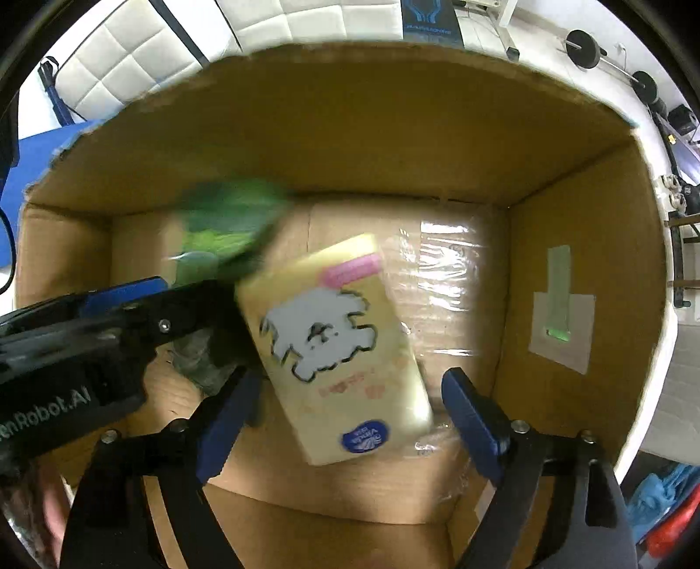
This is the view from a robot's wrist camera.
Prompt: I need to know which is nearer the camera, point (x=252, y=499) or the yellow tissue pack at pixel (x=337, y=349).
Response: the yellow tissue pack at pixel (x=337, y=349)

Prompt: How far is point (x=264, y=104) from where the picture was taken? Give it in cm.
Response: 6.4 centimeters

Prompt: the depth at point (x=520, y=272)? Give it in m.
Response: 0.119 meters

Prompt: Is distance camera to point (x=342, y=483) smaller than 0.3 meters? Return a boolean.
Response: true

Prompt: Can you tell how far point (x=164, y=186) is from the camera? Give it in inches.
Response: 4.6 inches

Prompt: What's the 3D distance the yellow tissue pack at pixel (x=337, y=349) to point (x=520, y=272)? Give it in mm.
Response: 100 millimeters

